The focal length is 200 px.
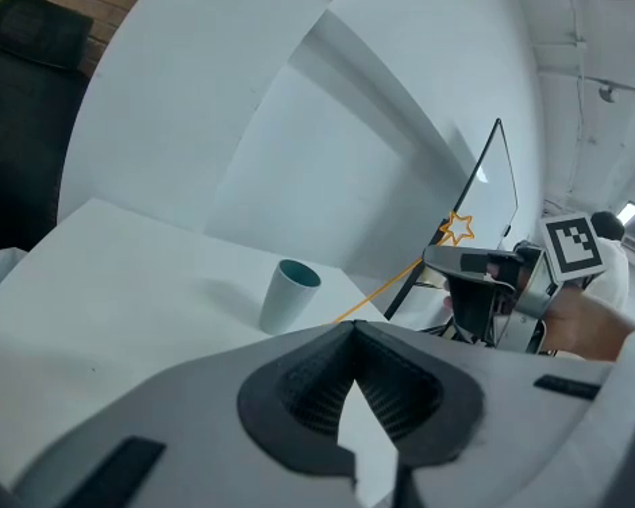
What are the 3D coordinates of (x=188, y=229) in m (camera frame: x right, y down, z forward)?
(-0.342, -0.057, 0.504)

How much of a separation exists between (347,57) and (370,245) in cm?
88.2

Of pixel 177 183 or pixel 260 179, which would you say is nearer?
pixel 177 183

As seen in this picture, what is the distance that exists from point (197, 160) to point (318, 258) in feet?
2.181

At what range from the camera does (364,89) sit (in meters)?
0.624

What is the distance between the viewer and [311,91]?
57.2 cm

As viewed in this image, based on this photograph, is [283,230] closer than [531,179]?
Yes

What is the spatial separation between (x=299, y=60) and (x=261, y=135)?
0.952ft

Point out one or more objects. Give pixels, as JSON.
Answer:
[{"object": "star", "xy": [460, 229]}]

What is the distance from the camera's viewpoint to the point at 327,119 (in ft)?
2.126

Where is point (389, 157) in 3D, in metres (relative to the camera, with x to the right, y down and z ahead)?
(0.330, -0.448, 0.835)

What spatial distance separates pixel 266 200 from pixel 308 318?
1.537 feet

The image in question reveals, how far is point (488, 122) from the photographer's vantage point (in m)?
0.788

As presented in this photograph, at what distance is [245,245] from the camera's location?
79.0 centimetres

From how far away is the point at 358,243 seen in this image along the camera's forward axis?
3.403ft

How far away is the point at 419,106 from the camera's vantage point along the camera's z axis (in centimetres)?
58.8

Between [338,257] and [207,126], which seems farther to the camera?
[338,257]

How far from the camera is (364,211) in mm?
941
